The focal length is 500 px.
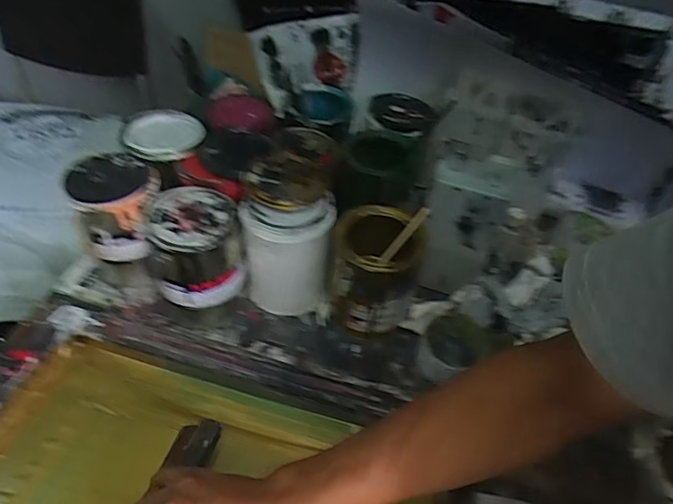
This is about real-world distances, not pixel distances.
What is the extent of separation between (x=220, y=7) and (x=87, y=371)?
654mm

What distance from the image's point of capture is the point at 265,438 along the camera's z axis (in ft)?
1.742

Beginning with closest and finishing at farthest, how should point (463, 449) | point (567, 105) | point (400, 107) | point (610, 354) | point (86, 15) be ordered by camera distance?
point (610, 354) → point (463, 449) → point (567, 105) → point (400, 107) → point (86, 15)

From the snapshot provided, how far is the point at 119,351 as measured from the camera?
1.990 feet

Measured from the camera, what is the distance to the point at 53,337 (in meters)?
0.596

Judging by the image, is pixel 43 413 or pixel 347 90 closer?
pixel 43 413

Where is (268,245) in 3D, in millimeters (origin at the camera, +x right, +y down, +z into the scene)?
(-79, -7, 585)

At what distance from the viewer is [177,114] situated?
718mm

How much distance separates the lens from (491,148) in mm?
723

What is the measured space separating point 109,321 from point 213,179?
215mm

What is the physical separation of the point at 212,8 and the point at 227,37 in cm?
5.2

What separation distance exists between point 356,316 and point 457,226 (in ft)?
0.556

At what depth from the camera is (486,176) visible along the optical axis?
0.601 metres

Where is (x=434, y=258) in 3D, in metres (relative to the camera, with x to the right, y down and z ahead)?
(0.130, 0.008, 0.666)

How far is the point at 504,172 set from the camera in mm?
608

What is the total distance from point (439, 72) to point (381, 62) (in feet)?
0.300

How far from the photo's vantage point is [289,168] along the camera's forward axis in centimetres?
61.3

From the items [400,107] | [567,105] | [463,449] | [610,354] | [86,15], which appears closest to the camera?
[610,354]

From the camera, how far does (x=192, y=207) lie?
0.598 m

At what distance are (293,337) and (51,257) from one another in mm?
518

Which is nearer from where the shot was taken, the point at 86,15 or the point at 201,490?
the point at 201,490

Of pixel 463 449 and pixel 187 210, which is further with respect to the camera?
pixel 187 210

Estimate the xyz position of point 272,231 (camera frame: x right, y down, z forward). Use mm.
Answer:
(-74, -23, 579)
